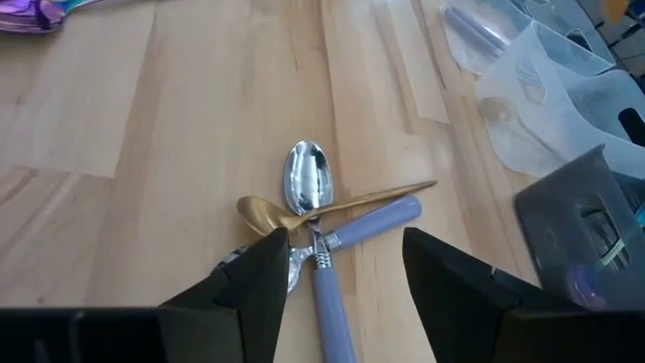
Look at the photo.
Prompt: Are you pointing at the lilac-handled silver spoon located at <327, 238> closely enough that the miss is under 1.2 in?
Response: No.

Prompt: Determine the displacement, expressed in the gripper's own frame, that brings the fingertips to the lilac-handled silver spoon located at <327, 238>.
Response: Left 0.3 in, down 1.8 in and forward 3.1 in.

